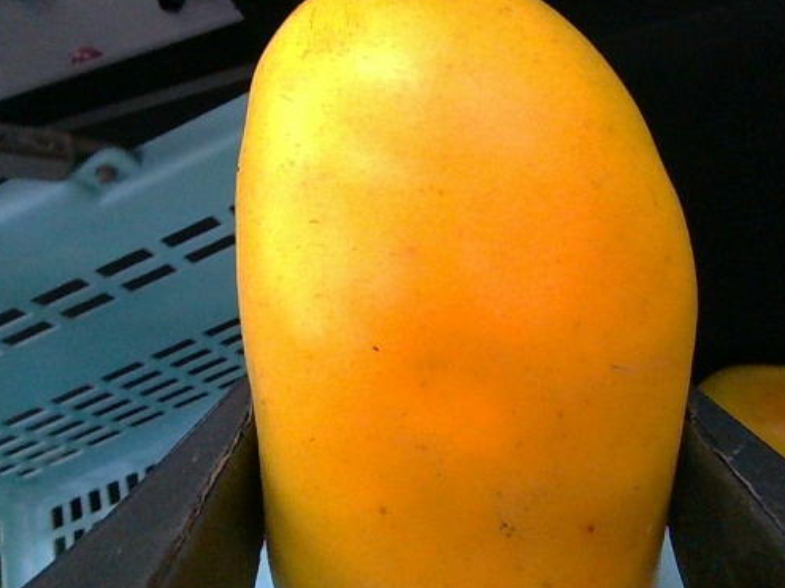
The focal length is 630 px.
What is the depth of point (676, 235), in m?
0.077
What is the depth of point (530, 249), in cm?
6.6
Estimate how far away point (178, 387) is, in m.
0.329
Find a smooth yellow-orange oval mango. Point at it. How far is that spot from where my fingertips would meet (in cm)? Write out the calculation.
Where the fingertips would meet: pixel (460, 387), depth: about 10.0 cm
Smooth yellow-orange oval mango: pixel (457, 300), depth: about 6.5 cm
Ahead = object depth - fingertip depth = 6.5 - 10.0 = -3.5 cm
Right of the fingertips: about -0.3 cm
Down from the fingertips: about -1.7 cm
Straight-line distance = sqrt(ahead^2 + right^2 + down^2) = sqrt((-3.5)^2 + (-0.3)^2 + (-1.7)^2) = 3.9 cm
